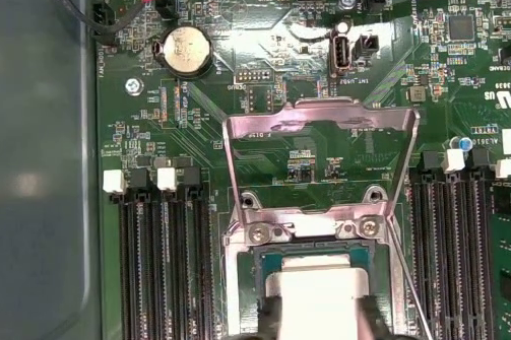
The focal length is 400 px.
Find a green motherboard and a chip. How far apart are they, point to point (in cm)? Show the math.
Green motherboard: at (509, 82), depth ≈ 18.3 cm
Chip: at (459, 24), depth ≈ 18.2 cm
Offset in the image plane ≈ 3.5 cm
Depth offset = 18.3 − 18.2 = 0.1 cm
Straight-line distance = √(offset in the image plane² + depth offset²) = √(3.5² + 0.1²) = 3.5 cm
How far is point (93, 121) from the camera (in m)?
0.171
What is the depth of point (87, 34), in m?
0.169
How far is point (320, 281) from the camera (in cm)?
16.2
